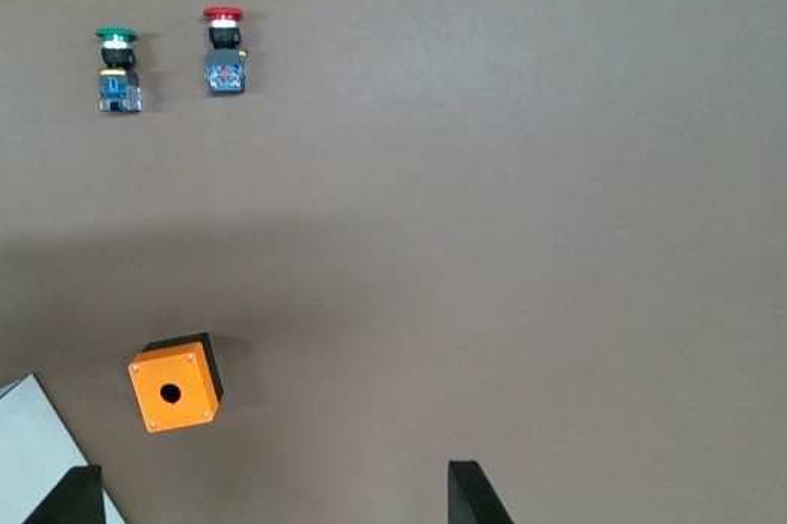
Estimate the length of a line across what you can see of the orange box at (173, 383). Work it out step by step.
Physical size ≈ 8.5 cm
Opposite edges: (136, 394), (217, 372)
Size in the image = √((217 − 136)² + (394 − 372)²) = 84 px
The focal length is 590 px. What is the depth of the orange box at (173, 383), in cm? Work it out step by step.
Depth = focal length × physical size ÷ size in the image = 590 × 8.5 ÷ 84 = 59.7 cm
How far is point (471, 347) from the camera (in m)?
0.643
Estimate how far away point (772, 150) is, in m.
0.584
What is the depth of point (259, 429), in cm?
67.5
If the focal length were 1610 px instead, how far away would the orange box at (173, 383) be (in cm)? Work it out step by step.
Depth = focal length × physical size ÷ size in the image = 1610 × 8.5 ÷ 84 = 162.9 cm
